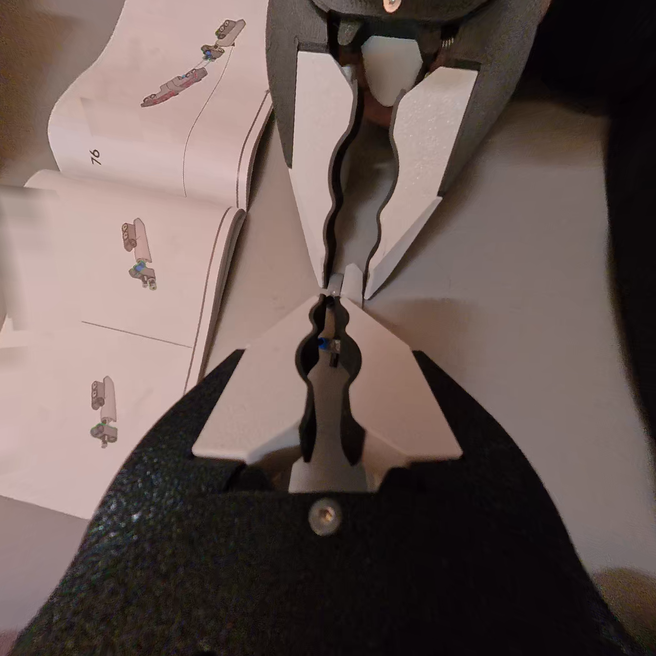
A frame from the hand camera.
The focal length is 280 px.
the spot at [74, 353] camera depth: 16.5 cm
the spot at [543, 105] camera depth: 18.3 cm
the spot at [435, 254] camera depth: 17.2 cm
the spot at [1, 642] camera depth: 14.8 cm
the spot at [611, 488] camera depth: 15.2 cm
